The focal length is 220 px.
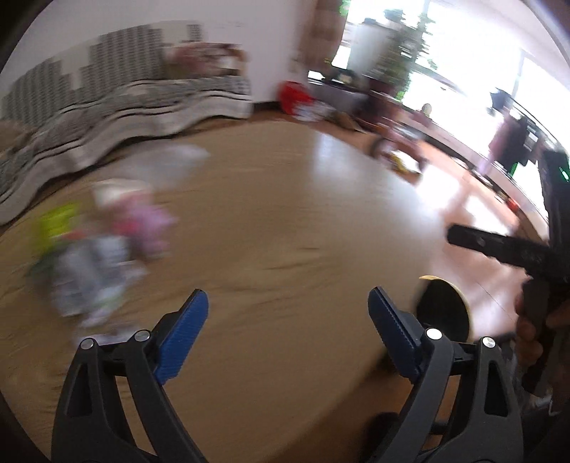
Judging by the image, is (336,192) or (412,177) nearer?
(336,192)

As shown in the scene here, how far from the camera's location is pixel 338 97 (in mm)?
2117

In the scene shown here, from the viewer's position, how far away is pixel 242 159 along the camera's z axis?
0.40 metres

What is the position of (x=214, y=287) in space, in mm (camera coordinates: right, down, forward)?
(-74, 60, 214)

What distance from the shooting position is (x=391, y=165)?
4.963 ft

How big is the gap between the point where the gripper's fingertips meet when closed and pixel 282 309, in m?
0.09

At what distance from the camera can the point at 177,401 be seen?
12.7cm

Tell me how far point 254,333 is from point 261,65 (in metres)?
2.19

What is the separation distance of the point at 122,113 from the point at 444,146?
3.48 metres

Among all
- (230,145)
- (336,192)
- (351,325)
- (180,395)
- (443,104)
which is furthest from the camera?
(443,104)

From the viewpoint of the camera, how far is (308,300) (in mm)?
219

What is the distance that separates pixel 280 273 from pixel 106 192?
230mm

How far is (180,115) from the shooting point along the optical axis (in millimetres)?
779

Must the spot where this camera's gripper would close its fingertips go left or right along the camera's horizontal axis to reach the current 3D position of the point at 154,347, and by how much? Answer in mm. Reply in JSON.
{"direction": "left", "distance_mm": 50}

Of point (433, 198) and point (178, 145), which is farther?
point (433, 198)

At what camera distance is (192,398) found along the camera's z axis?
0.13 meters

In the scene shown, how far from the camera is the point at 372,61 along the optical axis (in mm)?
1807

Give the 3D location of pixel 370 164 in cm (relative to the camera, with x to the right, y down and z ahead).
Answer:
(19.7, -15.3, 46.4)

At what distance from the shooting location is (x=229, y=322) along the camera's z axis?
0.627 feet

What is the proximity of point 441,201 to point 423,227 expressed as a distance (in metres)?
1.36

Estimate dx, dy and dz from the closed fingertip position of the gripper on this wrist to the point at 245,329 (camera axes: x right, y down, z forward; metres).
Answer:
(-0.038, 0.058, 0.058)

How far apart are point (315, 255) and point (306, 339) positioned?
0.344ft

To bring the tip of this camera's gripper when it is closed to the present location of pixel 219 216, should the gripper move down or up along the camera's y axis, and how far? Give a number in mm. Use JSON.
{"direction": "up", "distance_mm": 54}

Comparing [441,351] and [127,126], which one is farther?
[127,126]

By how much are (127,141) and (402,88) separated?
100.29 inches

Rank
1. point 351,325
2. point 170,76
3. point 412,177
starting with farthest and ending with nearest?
1. point 412,177
2. point 170,76
3. point 351,325

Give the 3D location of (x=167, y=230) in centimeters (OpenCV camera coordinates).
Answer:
(-15.2, 0.1, 25.5)
